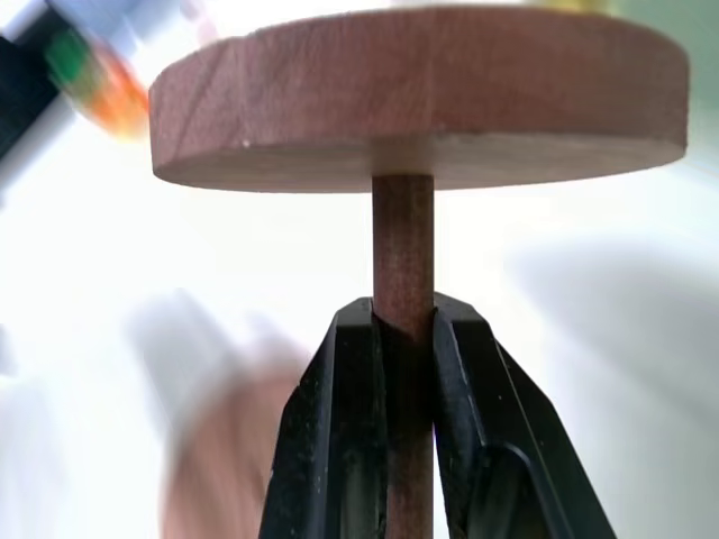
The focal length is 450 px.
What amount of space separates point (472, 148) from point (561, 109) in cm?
1.3

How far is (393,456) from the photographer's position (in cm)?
8.2

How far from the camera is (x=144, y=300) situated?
352 mm

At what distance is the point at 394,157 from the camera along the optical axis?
2.64 inches

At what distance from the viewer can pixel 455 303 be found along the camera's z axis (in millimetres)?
87

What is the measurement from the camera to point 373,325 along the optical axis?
0.080 m

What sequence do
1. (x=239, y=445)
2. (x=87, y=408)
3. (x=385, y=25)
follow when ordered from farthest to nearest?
(x=87, y=408) > (x=239, y=445) > (x=385, y=25)

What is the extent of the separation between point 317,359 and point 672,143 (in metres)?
0.065

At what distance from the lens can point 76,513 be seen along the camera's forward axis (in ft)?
0.938

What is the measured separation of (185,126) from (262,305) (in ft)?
0.768

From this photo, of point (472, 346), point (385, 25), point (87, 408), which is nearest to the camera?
point (385, 25)

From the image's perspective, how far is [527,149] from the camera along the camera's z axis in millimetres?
66

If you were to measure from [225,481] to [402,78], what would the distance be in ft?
0.784

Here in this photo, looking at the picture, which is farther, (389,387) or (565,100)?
(389,387)

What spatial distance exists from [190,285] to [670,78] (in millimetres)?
323

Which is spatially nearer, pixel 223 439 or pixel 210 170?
pixel 210 170

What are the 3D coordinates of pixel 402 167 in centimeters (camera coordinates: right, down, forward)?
(0.8, -1.8, 7.5)

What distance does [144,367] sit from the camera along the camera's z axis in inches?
12.52

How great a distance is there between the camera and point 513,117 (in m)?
0.054

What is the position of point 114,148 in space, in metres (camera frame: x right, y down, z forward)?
(-0.252, -0.130, 0.460)

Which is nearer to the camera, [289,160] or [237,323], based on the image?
[289,160]

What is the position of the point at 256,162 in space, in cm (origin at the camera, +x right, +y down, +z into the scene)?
(-1.5, -1.7, 6.9)

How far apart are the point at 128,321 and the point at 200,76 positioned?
0.334m
